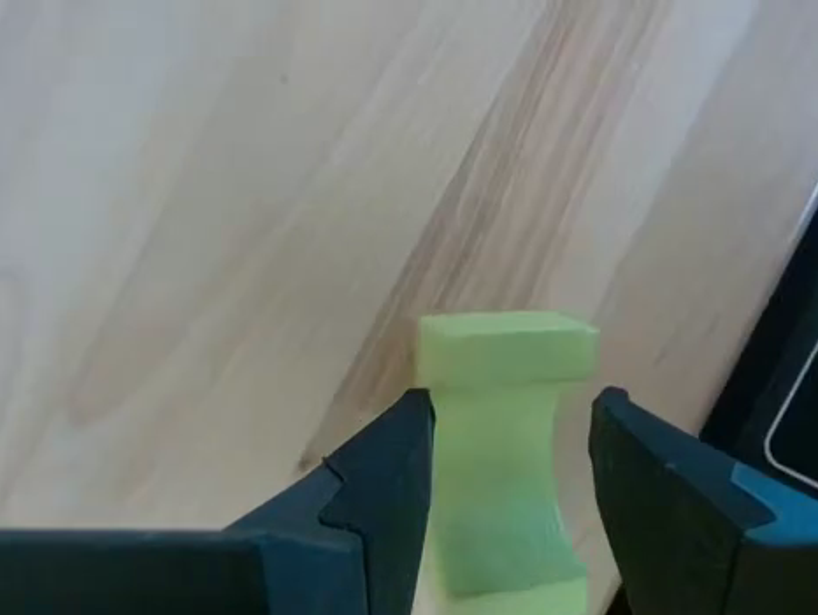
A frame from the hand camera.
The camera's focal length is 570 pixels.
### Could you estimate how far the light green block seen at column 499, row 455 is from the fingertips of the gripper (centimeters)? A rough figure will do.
1 centimeter

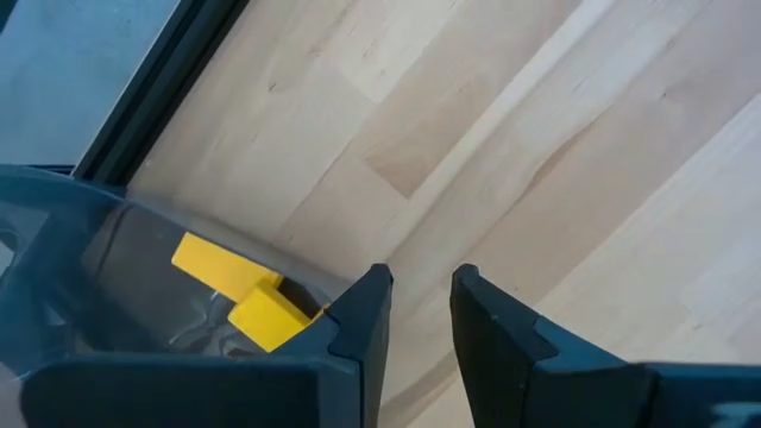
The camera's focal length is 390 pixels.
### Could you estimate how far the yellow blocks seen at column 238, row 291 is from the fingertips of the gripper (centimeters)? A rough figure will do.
15 centimeters

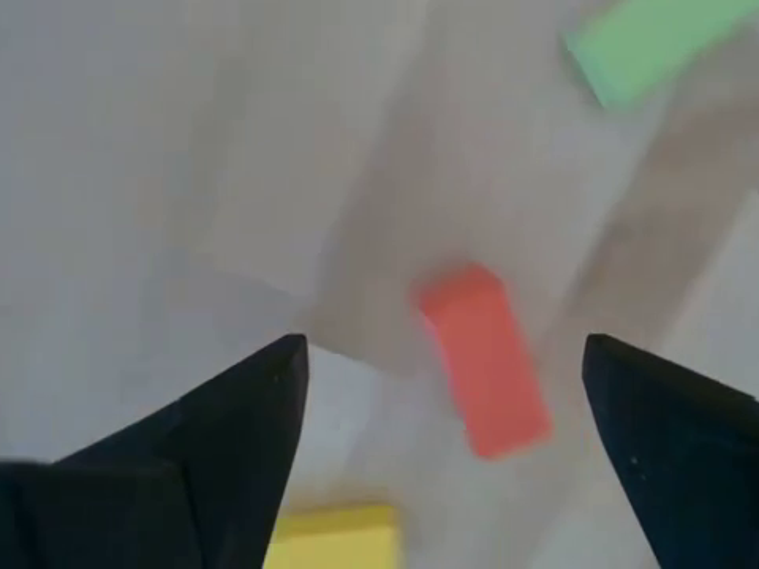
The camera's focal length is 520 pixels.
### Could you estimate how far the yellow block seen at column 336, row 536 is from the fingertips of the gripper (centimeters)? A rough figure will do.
14 centimeters

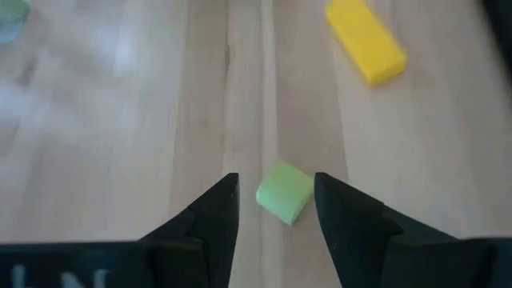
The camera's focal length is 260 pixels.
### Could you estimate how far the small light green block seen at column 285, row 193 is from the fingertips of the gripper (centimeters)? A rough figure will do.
7 centimeters

